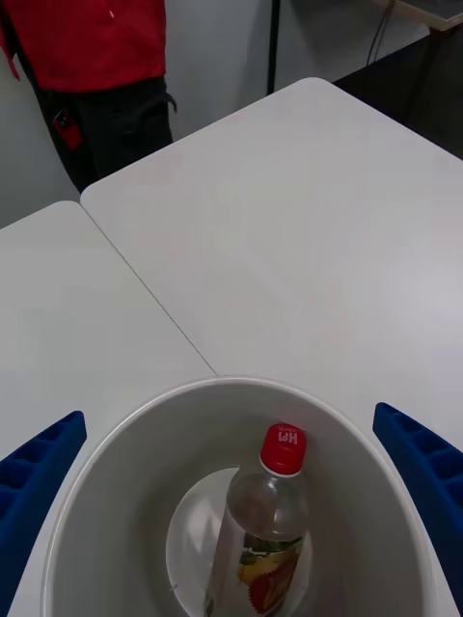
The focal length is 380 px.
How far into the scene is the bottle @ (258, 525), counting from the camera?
From the look of it, the bottle @ (258, 525) is 258 mm from the camera.
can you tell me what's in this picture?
a clear bottle with a red cap and a colorful label sits inside a round whitish container by some white tabletops, with blue gripper fingers at the sides and someone in red in the background.
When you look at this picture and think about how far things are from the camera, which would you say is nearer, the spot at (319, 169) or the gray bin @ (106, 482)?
Of the gray bin @ (106, 482) and the spot at (319, 169), the one nearer the lens is the gray bin @ (106, 482).
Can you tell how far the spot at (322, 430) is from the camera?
The distance between the camera and the spot at (322, 430) comes out to 261 mm.
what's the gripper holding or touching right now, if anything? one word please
nothing
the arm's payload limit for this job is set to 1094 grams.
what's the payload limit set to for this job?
the payload limit is set to 1094 grams.
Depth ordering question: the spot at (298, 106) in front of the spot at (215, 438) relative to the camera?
nope
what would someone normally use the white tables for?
they're normally used as a flat surface to put things on or work at.
